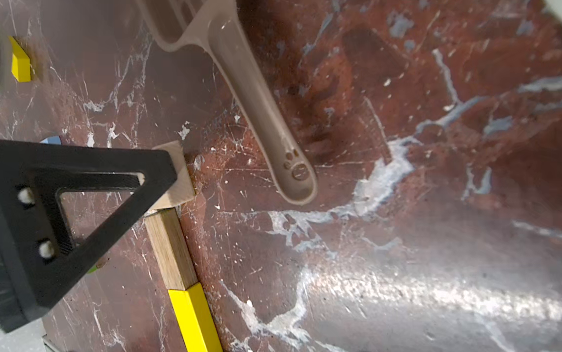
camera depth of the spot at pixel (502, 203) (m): 0.14
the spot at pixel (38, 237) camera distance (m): 0.11
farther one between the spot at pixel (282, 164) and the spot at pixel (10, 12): spot at pixel (10, 12)
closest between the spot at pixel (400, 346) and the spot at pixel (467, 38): spot at pixel (467, 38)
